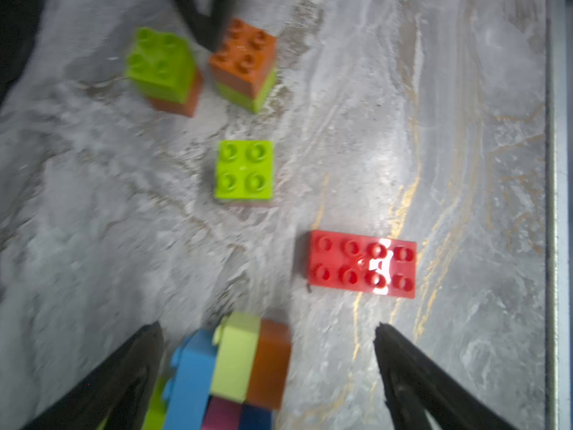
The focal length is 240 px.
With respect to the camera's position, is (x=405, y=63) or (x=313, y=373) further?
(x=405, y=63)

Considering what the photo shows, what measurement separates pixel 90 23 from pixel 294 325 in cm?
25.9

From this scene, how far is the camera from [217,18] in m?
0.13

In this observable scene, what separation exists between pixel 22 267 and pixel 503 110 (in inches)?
13.90

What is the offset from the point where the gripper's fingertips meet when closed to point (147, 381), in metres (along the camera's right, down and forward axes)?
(-0.042, 0.010, -0.013)

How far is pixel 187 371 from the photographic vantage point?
0.12 meters

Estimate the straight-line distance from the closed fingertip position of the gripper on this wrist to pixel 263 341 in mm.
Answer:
36

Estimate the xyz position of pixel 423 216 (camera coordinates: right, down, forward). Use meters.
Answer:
(0.092, 0.001, 0.171)

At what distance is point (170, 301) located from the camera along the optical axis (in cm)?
15.7

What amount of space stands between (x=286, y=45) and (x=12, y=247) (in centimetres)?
23.8

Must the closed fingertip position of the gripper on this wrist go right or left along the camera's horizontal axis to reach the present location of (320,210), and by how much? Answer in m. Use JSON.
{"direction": "right", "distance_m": 0.030}

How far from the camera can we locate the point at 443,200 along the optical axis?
0.17 meters

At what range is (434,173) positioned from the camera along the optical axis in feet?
0.57

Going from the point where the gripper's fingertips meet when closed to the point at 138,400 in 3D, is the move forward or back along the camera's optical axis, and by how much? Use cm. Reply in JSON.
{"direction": "back", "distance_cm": 1.7}

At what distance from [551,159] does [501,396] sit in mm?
150

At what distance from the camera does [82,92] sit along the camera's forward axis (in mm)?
164

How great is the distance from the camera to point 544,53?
18.7 centimetres

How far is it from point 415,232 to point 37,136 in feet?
0.91

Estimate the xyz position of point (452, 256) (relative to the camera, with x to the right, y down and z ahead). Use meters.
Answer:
(0.109, 0.025, 0.171)

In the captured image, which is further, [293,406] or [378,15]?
[378,15]

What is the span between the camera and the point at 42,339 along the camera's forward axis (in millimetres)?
150

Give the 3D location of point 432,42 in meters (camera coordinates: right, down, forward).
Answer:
(0.108, -0.120, 0.182)

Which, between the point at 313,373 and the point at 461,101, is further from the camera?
the point at 461,101

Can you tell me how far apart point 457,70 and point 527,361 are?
18.8 centimetres

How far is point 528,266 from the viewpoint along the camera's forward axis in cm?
17.3
